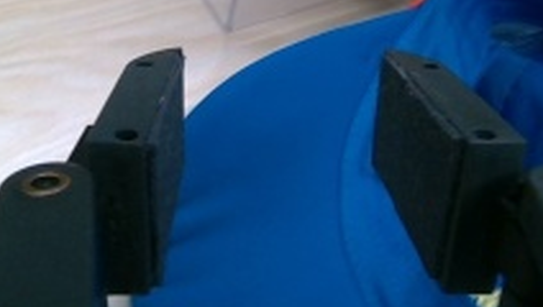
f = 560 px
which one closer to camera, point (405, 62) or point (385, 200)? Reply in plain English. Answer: Of the two, point (405, 62) and point (385, 200), the one nearest the camera is point (405, 62).
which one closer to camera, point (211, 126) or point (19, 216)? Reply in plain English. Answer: Of the two, point (211, 126) and point (19, 216), the one nearest the camera is point (19, 216).
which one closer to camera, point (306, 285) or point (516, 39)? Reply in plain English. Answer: Of the two, point (306, 285) and point (516, 39), the one nearest the camera is point (306, 285).
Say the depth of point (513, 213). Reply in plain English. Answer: Point (513, 213) appears at a camera distance of 0.080m.
